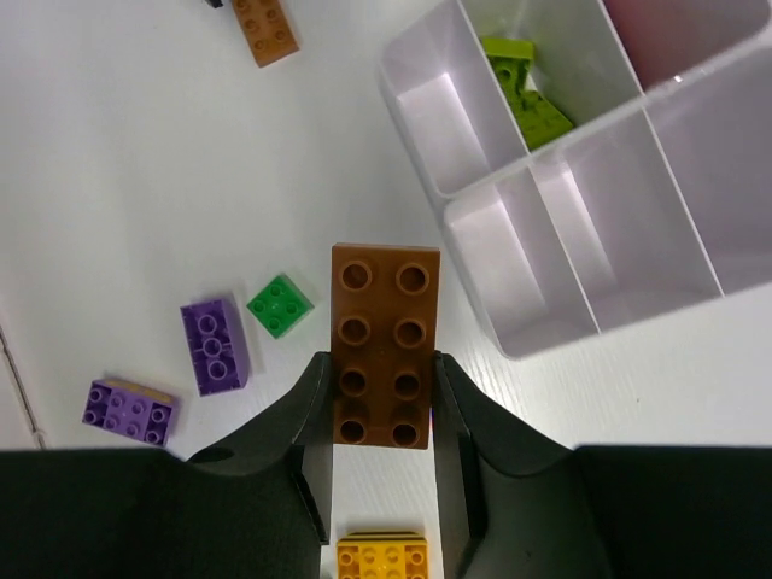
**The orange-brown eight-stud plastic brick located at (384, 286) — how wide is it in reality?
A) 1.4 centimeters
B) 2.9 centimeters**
B

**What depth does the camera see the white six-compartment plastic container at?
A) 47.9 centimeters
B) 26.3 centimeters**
B

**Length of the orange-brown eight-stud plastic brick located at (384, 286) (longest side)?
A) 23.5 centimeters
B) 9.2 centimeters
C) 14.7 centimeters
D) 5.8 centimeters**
D

